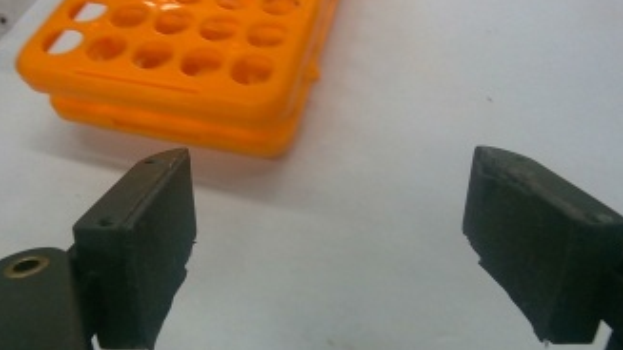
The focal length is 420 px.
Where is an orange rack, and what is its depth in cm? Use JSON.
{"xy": [191, 37], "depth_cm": 18.2}
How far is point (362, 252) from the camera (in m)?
0.179
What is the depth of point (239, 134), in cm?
18.4
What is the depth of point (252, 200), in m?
0.194
